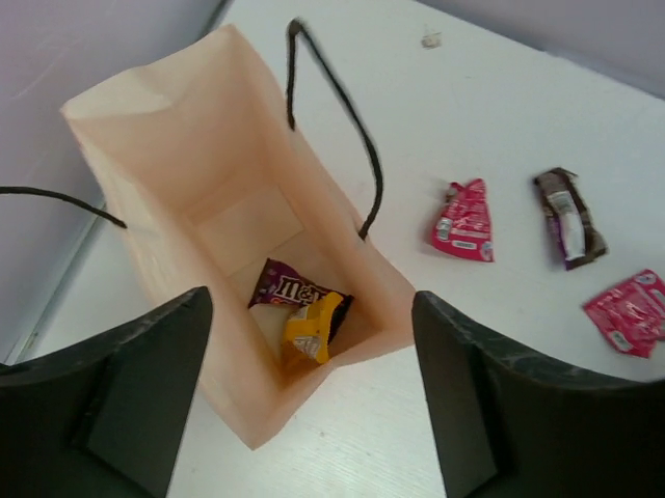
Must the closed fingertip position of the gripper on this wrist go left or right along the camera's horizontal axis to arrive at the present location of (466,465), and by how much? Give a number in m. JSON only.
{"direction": "right", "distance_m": 0.038}

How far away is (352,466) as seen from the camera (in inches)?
17.21

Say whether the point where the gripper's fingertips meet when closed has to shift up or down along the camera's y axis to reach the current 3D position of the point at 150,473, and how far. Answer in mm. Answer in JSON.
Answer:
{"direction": "down", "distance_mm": 39}

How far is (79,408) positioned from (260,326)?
381mm

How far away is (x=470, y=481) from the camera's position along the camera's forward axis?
9.1 cm

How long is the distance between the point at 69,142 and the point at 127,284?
165mm

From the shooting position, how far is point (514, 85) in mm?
540

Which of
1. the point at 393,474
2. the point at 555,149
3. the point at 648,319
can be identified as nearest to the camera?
the point at 393,474

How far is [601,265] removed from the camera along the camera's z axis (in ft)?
1.63

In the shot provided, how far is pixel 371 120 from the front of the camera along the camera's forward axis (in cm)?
52.0

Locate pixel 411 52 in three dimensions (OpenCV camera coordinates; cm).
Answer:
(11.7, -26.9, 54.3)

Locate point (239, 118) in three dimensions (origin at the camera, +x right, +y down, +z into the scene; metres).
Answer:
(-0.068, -0.107, 0.325)

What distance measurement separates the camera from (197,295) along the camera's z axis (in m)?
0.14

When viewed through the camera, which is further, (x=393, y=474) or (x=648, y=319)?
(x=648, y=319)

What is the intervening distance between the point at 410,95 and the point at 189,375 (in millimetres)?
495

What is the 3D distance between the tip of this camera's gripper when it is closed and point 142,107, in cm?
18.3

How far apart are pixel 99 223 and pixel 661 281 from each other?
687mm

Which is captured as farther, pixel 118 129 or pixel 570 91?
pixel 570 91

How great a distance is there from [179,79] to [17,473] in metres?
0.24

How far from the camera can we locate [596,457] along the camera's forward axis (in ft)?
0.17

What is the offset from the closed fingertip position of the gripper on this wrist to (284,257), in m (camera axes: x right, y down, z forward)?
(-0.041, -0.011, 0.318)

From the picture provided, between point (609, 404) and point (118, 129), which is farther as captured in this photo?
point (118, 129)

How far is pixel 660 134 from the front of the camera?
0.54 metres

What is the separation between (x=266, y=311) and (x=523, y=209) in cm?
33.8

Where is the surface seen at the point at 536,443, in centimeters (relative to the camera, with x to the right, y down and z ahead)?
(3.2, 2.9, 6.2)

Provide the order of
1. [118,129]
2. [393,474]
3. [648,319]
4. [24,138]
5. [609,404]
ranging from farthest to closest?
[648,319], [393,474], [24,138], [118,129], [609,404]

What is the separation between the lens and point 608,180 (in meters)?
0.52
